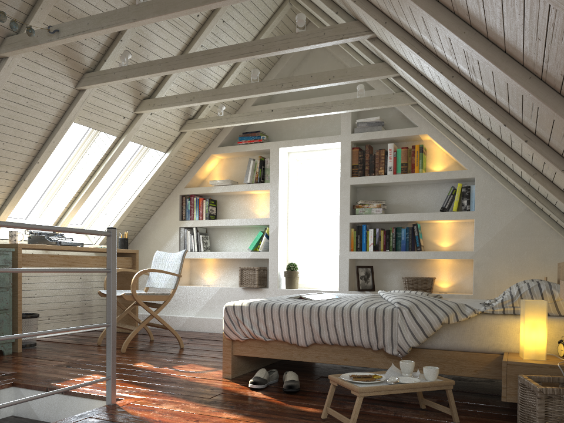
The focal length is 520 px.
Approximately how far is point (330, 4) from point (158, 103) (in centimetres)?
171

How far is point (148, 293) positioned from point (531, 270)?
116 inches

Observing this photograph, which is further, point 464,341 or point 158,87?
point 158,87

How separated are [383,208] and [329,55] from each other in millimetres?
1571

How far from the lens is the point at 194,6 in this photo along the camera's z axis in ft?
8.54

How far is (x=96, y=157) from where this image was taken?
4407mm

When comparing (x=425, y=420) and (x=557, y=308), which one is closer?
(x=425, y=420)

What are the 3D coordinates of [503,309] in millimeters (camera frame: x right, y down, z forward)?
(1038, 456, 2379)

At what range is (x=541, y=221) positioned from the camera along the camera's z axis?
13.0 ft

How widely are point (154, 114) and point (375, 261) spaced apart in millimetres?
2293

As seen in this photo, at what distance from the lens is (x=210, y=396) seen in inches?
97.9

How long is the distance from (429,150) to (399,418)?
292 cm

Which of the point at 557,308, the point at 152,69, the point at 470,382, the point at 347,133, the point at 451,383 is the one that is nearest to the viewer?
the point at 451,383

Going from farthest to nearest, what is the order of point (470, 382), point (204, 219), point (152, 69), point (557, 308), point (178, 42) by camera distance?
point (204, 219), point (178, 42), point (152, 69), point (470, 382), point (557, 308)

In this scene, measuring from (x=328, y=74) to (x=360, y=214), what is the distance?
4.62 feet

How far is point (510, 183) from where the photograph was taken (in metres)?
3.64

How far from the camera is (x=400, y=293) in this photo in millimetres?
3002

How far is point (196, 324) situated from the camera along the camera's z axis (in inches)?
200

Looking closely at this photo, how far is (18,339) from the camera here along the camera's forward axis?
146 inches

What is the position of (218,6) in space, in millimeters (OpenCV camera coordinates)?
(-300, -955, 2584)

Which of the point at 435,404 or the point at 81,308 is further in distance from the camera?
the point at 81,308

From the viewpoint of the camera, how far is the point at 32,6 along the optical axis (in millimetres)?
3143

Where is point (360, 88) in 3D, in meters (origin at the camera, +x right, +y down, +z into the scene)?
(0.61, -0.94, 4.16)
